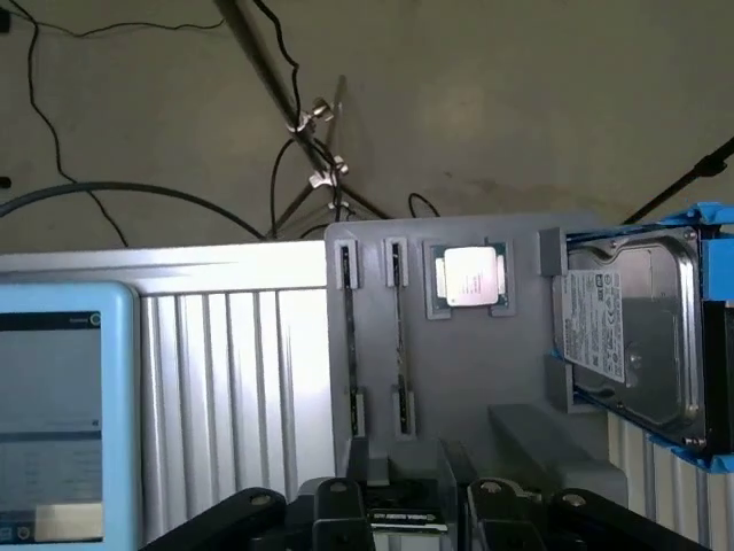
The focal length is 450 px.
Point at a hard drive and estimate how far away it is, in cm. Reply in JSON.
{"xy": [627, 295], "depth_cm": 23.6}
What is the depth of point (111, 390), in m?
0.314
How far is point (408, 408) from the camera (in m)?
0.317
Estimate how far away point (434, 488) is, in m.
0.304
